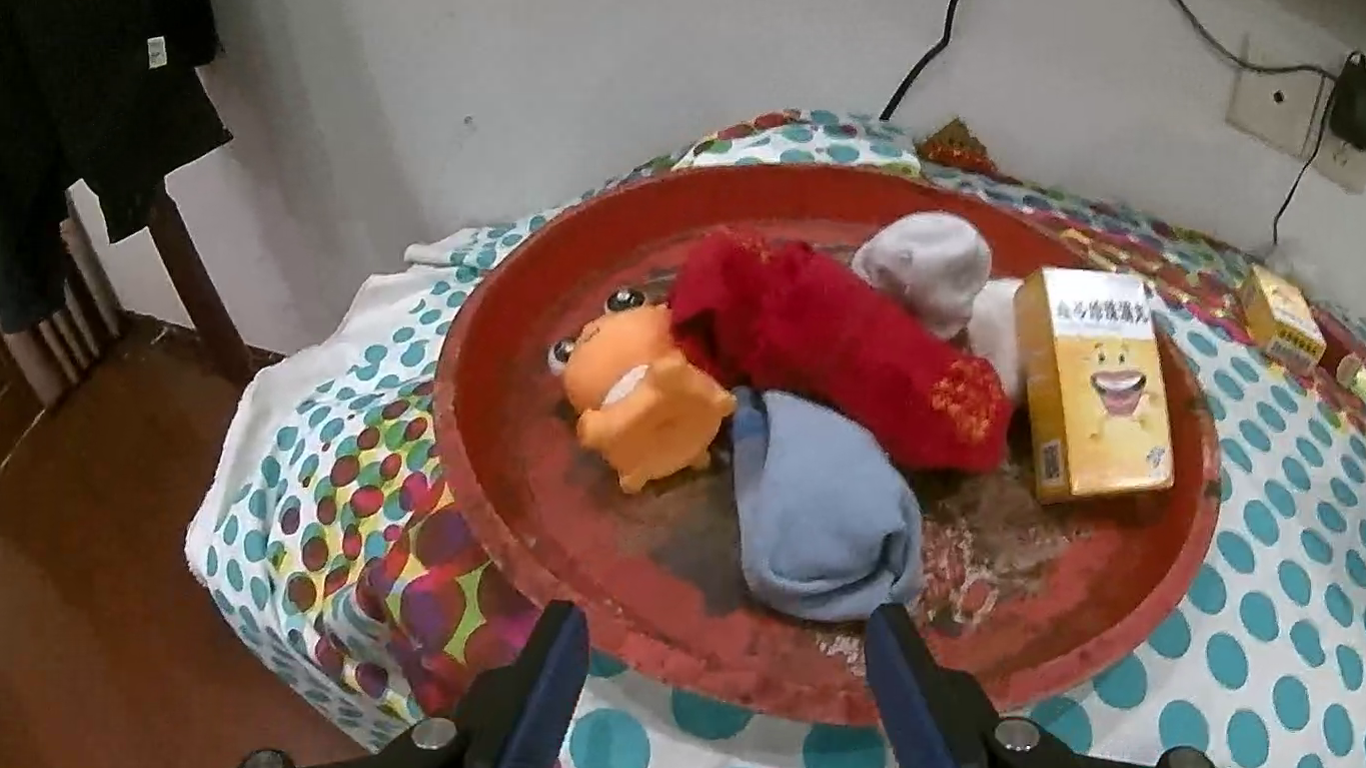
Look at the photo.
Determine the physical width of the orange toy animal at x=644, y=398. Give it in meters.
Roughly 0.043 m.

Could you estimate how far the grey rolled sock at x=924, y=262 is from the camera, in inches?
That's 7.5 in.

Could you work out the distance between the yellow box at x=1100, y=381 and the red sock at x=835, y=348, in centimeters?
roughly 10.2 cm

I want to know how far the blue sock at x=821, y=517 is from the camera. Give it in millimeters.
Its depth is about 172 mm.

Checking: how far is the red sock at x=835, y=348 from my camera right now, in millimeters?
Depth: 196 mm.

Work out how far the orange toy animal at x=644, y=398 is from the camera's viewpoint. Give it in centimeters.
Roughly 19.2 cm from the viewpoint.

